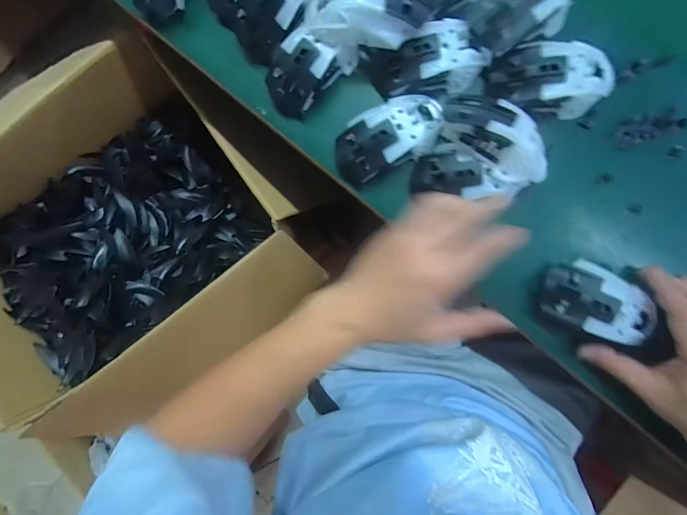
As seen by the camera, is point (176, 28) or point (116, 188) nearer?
point (176, 28)

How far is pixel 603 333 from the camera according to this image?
0.309 meters

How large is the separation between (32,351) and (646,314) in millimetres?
867

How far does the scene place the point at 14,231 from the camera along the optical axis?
1.865ft

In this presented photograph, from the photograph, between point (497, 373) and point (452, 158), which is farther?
point (497, 373)

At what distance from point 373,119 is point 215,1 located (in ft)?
0.732

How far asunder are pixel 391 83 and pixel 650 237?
0.309 m

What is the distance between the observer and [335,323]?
270 mm

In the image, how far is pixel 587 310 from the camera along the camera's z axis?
0.316 m

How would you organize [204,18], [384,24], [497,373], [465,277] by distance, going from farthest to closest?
1. [497,373]
2. [204,18]
3. [384,24]
4. [465,277]

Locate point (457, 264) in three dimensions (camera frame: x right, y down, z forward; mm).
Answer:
(91, 6, 267)

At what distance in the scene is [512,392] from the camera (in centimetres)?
42.9

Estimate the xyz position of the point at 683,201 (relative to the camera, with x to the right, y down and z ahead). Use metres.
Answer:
(0.361, -0.060, 0.353)

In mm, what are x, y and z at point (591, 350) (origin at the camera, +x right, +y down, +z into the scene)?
(244, 92, 328)

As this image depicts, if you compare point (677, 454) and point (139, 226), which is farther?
point (139, 226)

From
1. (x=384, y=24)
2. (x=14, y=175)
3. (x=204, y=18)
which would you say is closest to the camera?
(x=384, y=24)

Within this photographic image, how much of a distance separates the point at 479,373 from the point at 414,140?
0.303m

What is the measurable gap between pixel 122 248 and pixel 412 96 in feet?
1.810

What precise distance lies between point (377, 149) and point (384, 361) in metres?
0.271

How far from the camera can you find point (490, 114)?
0.300m

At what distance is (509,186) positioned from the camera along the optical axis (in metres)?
0.326

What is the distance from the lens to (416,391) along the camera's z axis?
402 mm

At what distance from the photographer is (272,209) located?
0.470 meters
